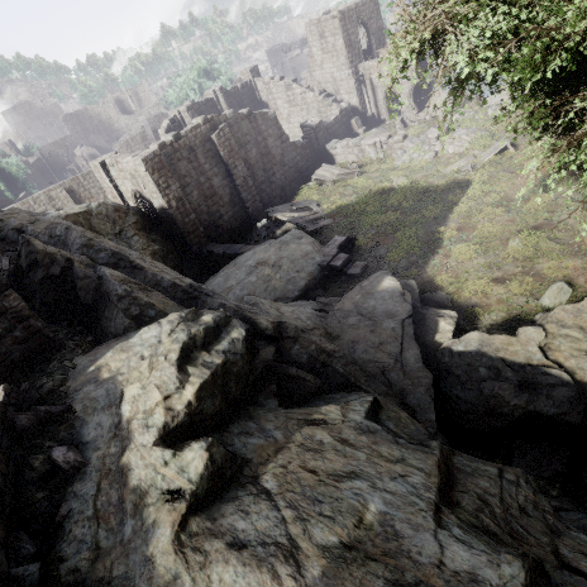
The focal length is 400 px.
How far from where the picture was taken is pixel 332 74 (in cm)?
3824

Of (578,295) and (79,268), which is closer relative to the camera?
(79,268)

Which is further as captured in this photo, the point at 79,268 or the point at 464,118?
the point at 464,118

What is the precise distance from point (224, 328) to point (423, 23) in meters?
6.87

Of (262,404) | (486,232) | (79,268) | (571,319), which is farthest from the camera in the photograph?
(486,232)

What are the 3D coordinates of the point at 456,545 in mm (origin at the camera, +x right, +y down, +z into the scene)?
(1478, 2282, 3648)

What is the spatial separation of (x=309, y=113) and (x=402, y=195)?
61.9 ft

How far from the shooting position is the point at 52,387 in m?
7.23

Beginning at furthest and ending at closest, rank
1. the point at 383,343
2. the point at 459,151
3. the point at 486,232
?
the point at 459,151 → the point at 486,232 → the point at 383,343

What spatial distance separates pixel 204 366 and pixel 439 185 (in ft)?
62.4

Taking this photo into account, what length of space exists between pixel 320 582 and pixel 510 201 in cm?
1833

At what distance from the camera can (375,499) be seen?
4290 mm

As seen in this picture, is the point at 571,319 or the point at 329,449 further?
the point at 571,319

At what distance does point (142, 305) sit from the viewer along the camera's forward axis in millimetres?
8757

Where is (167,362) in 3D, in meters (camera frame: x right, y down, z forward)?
(-2.05, 1.12, 6.75)

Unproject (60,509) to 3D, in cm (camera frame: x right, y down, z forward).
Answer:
(-281, 260, 506)

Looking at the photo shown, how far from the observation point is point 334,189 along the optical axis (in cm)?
2785

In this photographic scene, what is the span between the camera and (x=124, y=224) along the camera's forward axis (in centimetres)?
2090

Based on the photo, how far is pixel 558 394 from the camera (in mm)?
8248

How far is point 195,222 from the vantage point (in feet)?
80.1

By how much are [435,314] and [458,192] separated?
33.6 ft

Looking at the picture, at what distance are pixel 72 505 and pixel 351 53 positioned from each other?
40161 millimetres

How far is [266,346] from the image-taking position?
918 centimetres
